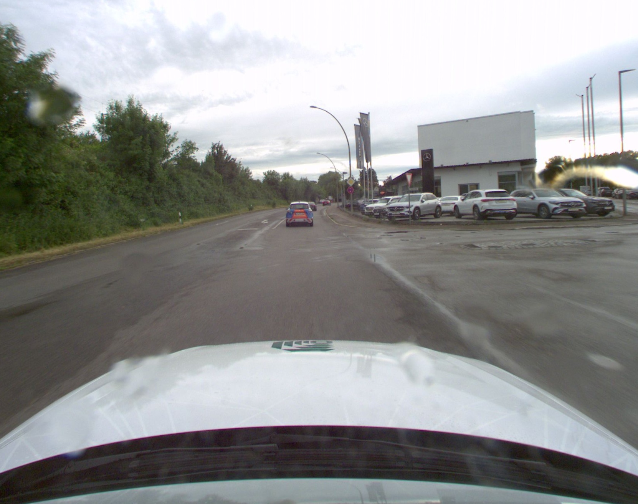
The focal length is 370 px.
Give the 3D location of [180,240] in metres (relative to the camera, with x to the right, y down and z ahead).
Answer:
(-6.47, -0.56, 16.95)

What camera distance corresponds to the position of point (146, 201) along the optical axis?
1069 inches

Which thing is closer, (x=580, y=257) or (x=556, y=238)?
(x=580, y=257)

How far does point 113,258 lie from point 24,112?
711 centimetres

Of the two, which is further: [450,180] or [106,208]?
[450,180]

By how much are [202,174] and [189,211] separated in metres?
14.1

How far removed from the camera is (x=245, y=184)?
6448cm

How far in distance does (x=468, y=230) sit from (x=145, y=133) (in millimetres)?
24070

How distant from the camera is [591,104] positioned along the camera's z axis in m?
27.3

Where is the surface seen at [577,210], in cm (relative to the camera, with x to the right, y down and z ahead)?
(1264, -210, 1902)

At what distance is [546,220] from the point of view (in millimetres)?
19472

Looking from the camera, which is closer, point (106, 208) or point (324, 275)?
point (324, 275)

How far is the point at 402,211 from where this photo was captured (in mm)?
22003

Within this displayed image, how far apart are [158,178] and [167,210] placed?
2.60 m

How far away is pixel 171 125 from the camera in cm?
3701

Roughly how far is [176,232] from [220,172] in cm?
3393

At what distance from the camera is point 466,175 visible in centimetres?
4774

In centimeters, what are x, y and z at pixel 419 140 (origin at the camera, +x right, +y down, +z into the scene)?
(1350, -1491, 4966)

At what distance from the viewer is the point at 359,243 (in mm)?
13690

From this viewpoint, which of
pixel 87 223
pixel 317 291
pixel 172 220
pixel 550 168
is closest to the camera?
pixel 317 291

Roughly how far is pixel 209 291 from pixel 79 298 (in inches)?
86.5

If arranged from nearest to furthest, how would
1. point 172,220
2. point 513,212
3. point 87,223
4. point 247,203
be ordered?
1. point 87,223
2. point 513,212
3. point 172,220
4. point 247,203

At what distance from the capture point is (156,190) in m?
29.5
